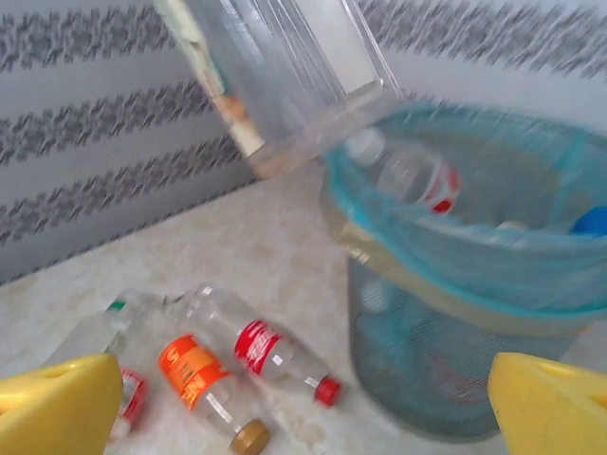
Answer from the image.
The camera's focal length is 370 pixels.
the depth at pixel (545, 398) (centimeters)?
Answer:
Approx. 7.4 cm
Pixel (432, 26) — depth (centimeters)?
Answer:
Approx. 56.1 cm
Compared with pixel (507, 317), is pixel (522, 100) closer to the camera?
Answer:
No
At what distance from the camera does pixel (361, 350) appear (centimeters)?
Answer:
Approx. 40.7 cm
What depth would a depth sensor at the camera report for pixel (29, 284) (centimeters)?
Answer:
Approx. 60.9 cm
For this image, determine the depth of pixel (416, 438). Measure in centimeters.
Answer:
Approx. 40.0 cm
